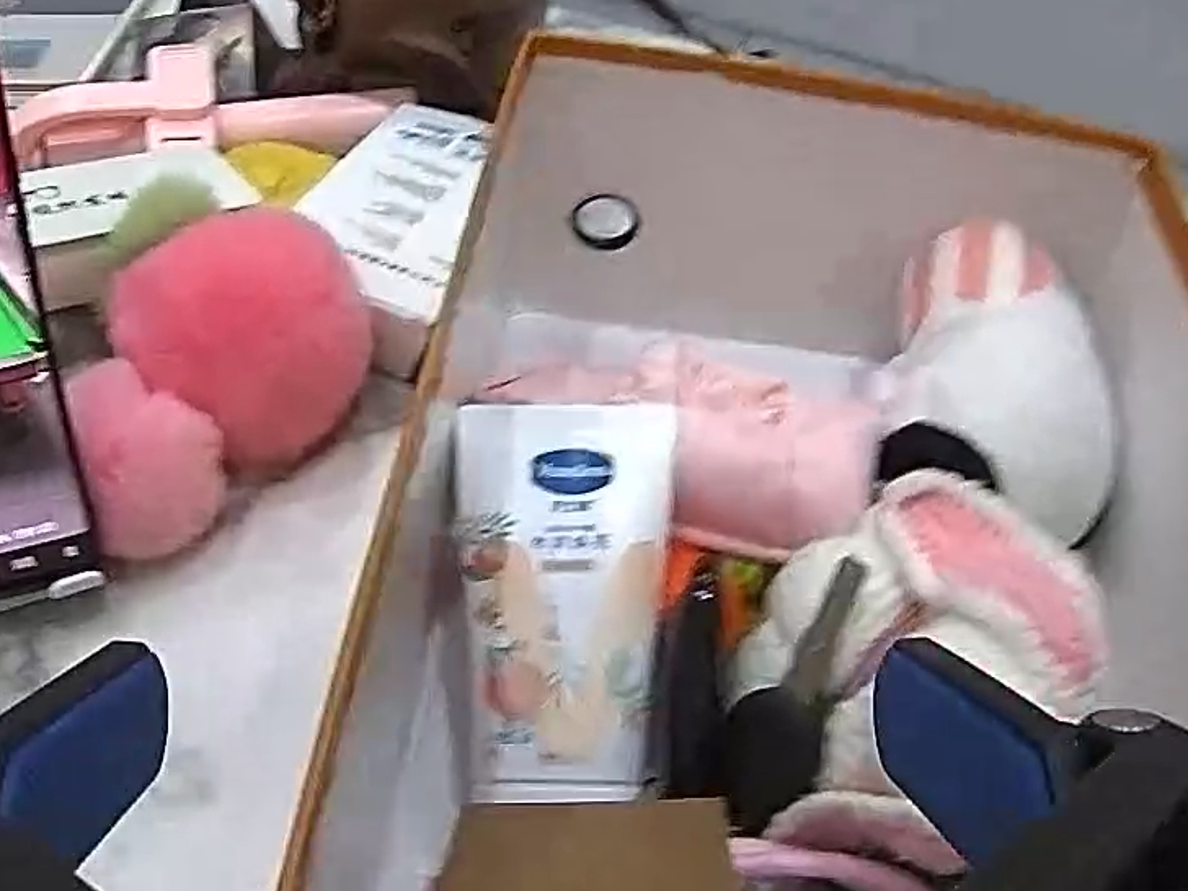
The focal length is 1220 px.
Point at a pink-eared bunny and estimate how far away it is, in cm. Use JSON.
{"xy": [979, 598], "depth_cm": 24.4}
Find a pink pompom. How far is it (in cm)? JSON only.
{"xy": [232, 336], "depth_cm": 35.1}
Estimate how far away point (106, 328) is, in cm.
38.5
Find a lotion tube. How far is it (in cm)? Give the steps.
Pixel: (565, 585)
Edges: (462, 602), (660, 602)
Span in pixels = 660 - 462 = 198 px
True span ≈ 4.9 cm
Distance from the camera = focal length × true span / span in pixels = 1220 × 4.9 / 198 = 30.2 cm
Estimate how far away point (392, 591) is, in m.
0.240
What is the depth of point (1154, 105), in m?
1.332
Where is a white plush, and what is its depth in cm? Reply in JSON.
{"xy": [1025, 367], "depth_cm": 33.1}
